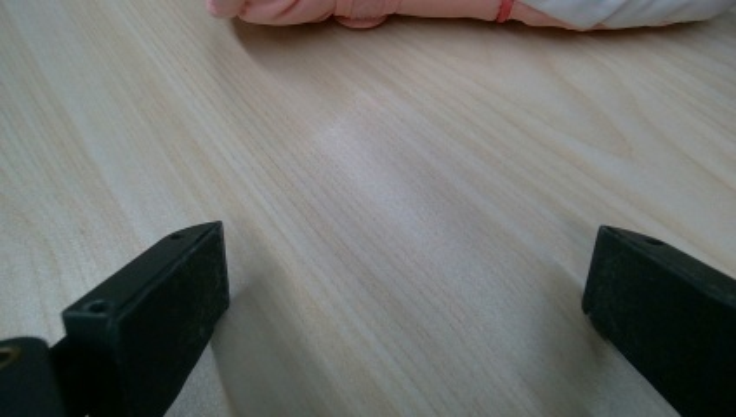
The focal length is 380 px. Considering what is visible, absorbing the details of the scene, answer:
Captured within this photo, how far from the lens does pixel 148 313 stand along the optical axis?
55mm

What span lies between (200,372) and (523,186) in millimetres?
101

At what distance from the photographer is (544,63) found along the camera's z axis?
0.451 feet

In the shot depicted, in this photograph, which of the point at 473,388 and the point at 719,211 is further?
the point at 719,211

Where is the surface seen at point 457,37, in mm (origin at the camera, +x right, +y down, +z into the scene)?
(34, -65, 144)

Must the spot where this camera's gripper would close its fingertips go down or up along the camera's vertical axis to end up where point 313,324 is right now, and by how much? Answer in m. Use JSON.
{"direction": "down", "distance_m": 0.023}

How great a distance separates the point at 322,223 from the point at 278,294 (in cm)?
2.3

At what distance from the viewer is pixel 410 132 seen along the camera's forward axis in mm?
123

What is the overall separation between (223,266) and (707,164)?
0.144 metres

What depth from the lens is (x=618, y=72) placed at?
0.135m

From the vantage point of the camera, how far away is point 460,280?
0.329ft

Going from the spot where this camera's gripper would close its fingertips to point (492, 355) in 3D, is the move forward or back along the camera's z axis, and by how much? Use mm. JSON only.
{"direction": "back", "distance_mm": 21}

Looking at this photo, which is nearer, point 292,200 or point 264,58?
point 292,200

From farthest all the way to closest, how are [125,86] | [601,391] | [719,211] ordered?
[125,86] → [719,211] → [601,391]

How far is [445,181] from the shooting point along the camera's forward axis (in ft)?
0.375

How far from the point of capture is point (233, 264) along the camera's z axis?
10.3cm

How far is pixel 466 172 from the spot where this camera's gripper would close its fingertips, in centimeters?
2.8

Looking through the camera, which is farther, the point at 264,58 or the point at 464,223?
the point at 264,58

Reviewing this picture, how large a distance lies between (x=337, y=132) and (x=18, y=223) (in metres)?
0.097

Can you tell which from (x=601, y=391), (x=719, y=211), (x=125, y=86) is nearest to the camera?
(x=601, y=391)

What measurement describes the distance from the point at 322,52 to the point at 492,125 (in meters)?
0.067

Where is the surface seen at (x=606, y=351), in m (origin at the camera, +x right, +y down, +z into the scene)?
(0.059, 0.035, 0.092)

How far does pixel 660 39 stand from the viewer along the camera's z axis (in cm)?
14.3

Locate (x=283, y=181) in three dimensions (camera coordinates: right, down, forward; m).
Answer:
(-0.025, -0.008, 0.115)

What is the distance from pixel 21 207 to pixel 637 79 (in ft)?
0.676

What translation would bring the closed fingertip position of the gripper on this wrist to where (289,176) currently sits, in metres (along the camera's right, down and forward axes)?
(-0.033, -0.016, 0.003)

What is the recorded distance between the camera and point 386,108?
0.128 meters
